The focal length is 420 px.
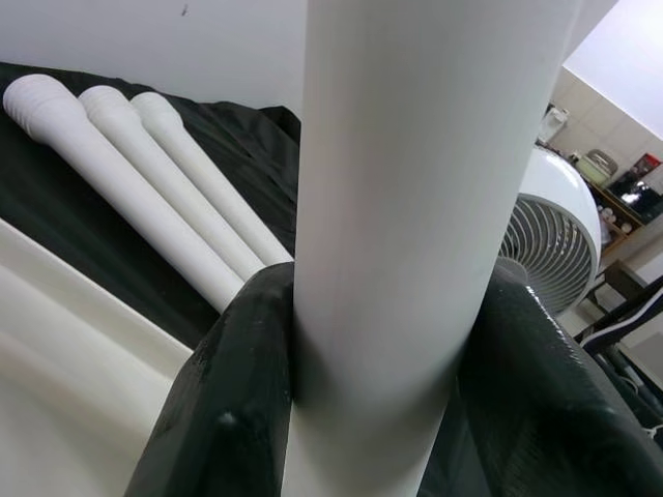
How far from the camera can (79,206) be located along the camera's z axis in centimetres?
33.6

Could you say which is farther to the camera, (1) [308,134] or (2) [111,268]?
(2) [111,268]

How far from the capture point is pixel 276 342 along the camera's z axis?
6.6cm

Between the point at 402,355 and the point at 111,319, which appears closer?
the point at 402,355

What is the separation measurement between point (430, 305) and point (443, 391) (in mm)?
23

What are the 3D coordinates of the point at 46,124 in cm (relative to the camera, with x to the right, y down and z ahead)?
(-23.5, -10.0, 33.5)

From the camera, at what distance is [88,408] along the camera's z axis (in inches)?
8.82

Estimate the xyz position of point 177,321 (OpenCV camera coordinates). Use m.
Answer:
(-0.117, 0.054, 0.307)

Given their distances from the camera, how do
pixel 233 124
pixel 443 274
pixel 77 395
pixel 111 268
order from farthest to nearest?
pixel 233 124 → pixel 111 268 → pixel 77 395 → pixel 443 274

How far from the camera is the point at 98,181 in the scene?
1.130ft

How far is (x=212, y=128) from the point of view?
23.47 inches

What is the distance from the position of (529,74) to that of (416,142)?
0.018m

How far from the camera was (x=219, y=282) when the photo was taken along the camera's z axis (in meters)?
0.342

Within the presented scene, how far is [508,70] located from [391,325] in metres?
0.039

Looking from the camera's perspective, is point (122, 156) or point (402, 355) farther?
point (122, 156)

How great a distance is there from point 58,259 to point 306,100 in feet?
0.875

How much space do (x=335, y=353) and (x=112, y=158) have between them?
360 mm

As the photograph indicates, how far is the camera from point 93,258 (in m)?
0.307

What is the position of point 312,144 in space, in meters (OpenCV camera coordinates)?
(-0.004, -0.015, 0.062)

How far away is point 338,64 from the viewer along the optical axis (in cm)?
5.6

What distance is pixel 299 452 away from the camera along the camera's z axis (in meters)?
0.086

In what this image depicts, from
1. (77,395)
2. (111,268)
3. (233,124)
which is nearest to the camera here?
(77,395)

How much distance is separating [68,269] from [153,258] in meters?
0.084
